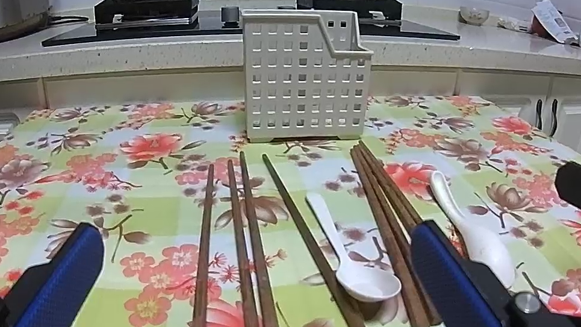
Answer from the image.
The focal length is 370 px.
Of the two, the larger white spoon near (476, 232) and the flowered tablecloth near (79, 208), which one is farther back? The flowered tablecloth.
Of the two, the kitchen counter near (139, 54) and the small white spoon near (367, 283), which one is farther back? The kitchen counter.
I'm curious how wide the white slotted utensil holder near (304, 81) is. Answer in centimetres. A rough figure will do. Approx. 14cm.
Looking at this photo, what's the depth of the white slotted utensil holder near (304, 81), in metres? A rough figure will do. Approx. 0.41m.
